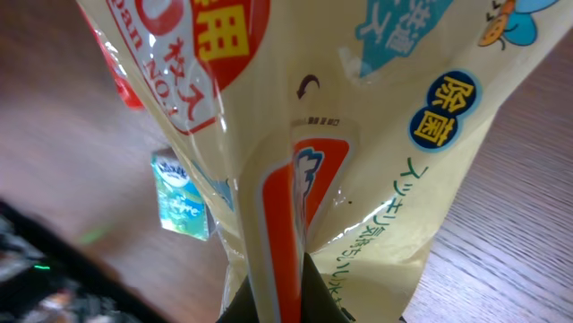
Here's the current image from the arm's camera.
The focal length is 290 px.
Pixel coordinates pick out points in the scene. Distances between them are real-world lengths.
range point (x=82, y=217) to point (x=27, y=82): 180 mm.
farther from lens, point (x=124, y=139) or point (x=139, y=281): Point (x=139, y=281).
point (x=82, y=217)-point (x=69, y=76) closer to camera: Point (x=69, y=76).
